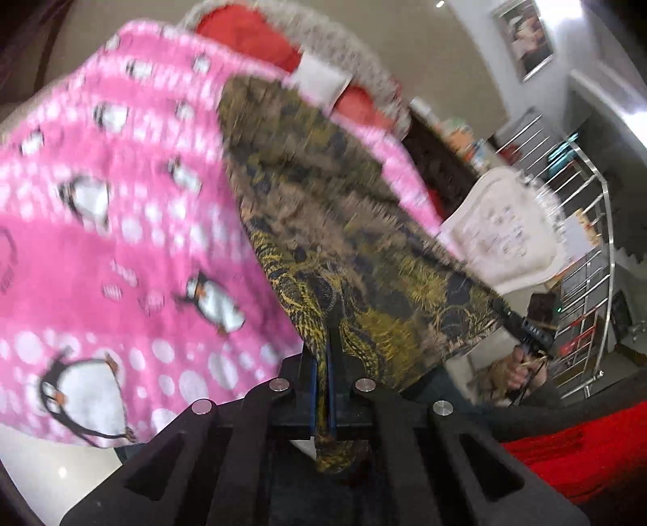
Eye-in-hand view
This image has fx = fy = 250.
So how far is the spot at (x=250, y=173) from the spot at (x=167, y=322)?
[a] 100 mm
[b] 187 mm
[b]
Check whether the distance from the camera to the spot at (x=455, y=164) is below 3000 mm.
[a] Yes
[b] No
[a]
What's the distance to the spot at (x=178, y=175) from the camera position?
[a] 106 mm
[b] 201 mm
[b]
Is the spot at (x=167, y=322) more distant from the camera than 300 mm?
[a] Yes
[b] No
[b]
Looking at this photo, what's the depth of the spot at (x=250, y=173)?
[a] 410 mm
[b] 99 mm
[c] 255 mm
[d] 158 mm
[c]
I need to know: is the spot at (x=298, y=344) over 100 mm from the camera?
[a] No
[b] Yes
[b]
